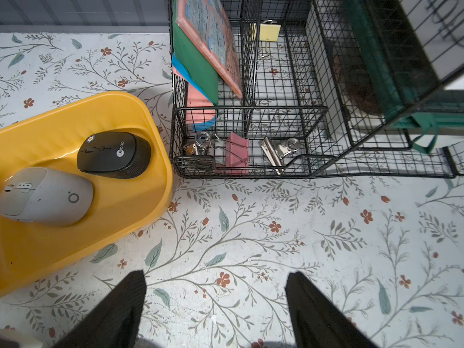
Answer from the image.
Q: Before the grasp: does the black mouse at x=113, y=154 fit within a 4 inches grip aperture? (Y/N)
A: Y
Q: Please estimate the real-world length of the black mouse at x=113, y=154, taking its longest visible dimension. Give it in inches. Just the number.
A: 3.8
Q: how far between the white mouse at x=47, y=196 and the black mouse at x=113, y=154
Give it in inches. Just the number.
A: 3.2
Q: distance from camera to the black mouse at x=113, y=154, in inches? Just the number.
A: 10.0
